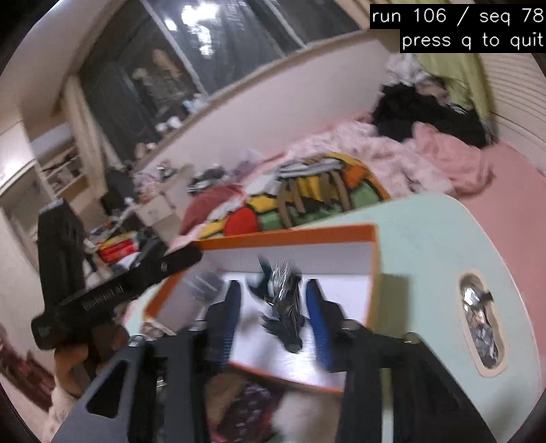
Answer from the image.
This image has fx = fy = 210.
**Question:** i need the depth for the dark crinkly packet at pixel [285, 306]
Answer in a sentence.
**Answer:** Relative to the camera, the dark crinkly packet at pixel [285, 306] sits at a depth of 14.8 cm.

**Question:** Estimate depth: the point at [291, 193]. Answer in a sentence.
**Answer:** Looking through the camera, the point at [291, 193] is about 32.1 cm away.

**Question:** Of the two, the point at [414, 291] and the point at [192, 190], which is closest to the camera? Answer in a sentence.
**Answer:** Weighing the point at [414, 291] against the point at [192, 190] for camera distance, the nearer is the point at [414, 291].

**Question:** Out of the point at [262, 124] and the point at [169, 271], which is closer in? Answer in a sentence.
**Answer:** Of the point at [262, 124] and the point at [169, 271], the lower depth value goes to the point at [169, 271].

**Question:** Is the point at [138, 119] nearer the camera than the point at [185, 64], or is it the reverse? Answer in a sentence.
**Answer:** Of the point at [138, 119] and the point at [185, 64], the lower depth value goes to the point at [185, 64].

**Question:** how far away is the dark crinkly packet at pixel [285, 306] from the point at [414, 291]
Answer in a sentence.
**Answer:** Measured point to point, the point at [414, 291] and the dark crinkly packet at pixel [285, 306] are 12.1 cm apart.

